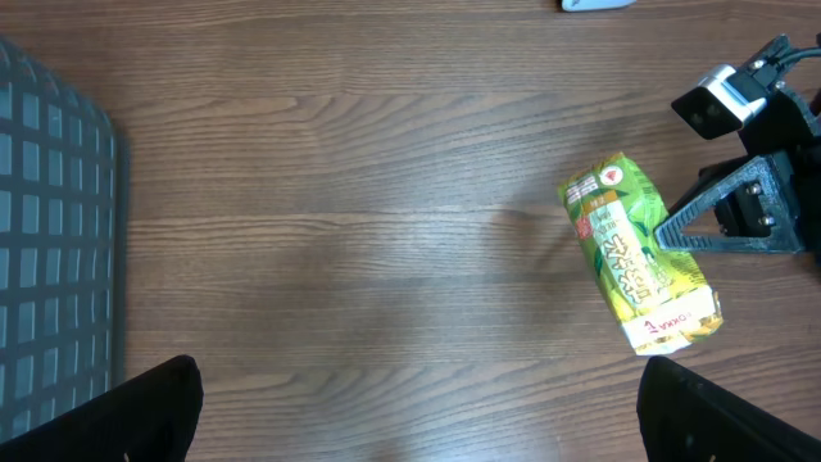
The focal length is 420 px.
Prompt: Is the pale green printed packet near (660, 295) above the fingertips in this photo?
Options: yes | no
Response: yes

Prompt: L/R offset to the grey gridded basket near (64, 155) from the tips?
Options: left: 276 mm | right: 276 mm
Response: left: 276 mm

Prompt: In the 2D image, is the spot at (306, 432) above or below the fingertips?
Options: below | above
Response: below

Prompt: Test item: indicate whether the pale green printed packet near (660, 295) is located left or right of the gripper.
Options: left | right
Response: right

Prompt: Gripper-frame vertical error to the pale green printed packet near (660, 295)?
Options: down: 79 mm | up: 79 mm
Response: down: 79 mm

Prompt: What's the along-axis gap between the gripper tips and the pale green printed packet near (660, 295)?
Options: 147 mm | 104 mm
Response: 147 mm

